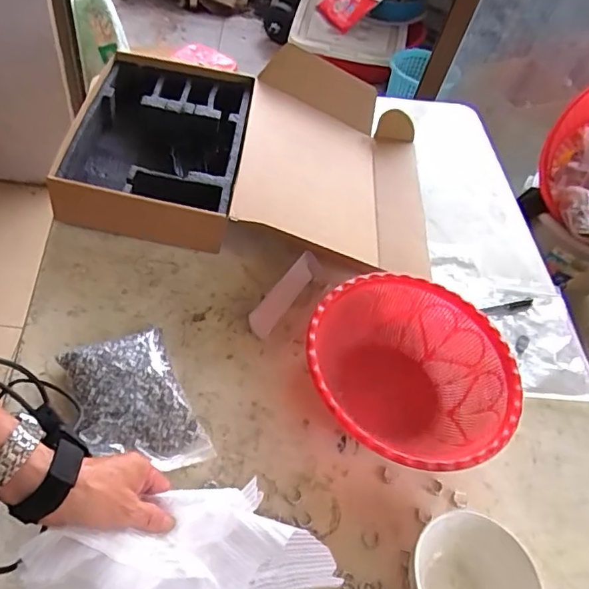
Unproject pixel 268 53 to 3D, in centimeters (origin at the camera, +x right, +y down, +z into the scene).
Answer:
(-13.1, -113.5, 240.6)

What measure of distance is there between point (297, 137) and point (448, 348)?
0.426m

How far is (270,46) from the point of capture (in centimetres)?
234.6

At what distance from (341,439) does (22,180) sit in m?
1.510

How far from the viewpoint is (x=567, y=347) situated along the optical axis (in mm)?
793

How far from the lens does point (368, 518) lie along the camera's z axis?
1.961 ft

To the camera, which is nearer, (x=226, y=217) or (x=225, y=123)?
(x=226, y=217)

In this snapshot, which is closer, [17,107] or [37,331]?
[37,331]

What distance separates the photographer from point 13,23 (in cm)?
129.9

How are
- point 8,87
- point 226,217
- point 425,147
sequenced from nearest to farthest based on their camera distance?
point 226,217, point 425,147, point 8,87

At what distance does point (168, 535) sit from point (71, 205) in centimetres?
47.6

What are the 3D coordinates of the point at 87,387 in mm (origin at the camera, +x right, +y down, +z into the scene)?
(-243, 110, 575)

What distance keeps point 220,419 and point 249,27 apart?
221.3 cm

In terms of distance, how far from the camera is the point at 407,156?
3.361 feet

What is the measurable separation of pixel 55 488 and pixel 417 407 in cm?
45.8

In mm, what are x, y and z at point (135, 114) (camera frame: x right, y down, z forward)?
(-276, -310, 852)

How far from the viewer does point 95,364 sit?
0.589 meters

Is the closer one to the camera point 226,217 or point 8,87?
point 226,217

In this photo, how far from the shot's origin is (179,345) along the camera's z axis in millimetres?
660

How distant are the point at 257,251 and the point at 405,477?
1.181ft

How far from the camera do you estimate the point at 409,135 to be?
1023 mm

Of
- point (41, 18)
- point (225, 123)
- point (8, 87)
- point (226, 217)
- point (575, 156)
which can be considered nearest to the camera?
point (226, 217)

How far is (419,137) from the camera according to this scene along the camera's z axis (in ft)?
3.431
